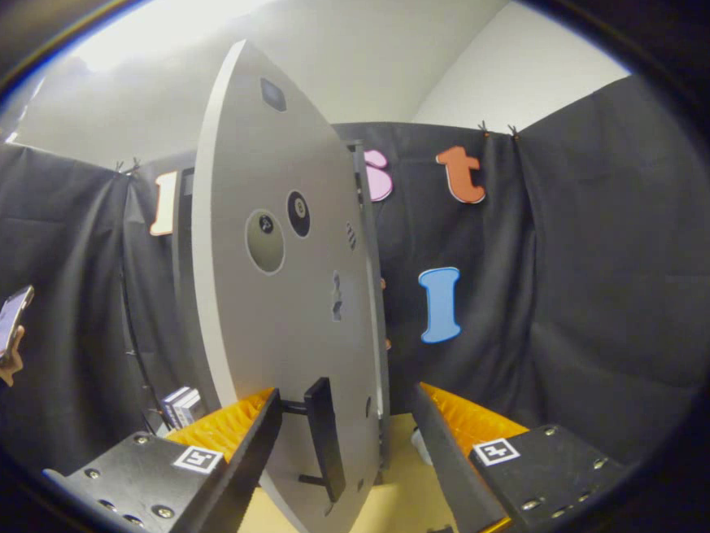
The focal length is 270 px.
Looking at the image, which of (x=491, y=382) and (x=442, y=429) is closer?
(x=442, y=429)

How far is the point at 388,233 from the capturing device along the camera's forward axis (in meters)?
0.964

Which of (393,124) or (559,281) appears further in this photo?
(393,124)

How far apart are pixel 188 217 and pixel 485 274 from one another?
3.278 feet

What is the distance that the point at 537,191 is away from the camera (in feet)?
2.909

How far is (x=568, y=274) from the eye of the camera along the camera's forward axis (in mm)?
766

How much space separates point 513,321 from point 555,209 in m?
0.557

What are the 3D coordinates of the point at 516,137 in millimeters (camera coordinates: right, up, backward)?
(751, 708, -929)

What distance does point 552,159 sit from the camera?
29.69 inches

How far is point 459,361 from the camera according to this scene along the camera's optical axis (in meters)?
0.971

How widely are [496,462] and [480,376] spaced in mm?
1137

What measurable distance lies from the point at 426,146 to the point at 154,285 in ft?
4.062

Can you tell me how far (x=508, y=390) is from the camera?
3.149 feet

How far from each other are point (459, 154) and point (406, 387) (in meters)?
1.121

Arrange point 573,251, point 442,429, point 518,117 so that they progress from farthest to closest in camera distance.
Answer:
point 518,117, point 573,251, point 442,429

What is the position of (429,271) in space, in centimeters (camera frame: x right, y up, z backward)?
(28.0, -1.8, -97.0)

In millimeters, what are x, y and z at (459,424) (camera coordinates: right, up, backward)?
(50, -82, -95)

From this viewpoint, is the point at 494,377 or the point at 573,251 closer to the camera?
the point at 573,251

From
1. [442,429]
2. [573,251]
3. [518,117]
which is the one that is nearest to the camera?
[442,429]

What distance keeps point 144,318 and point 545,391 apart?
1.688m

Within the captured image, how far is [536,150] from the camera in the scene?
831mm

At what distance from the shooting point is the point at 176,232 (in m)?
0.412

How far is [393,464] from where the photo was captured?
521 millimetres
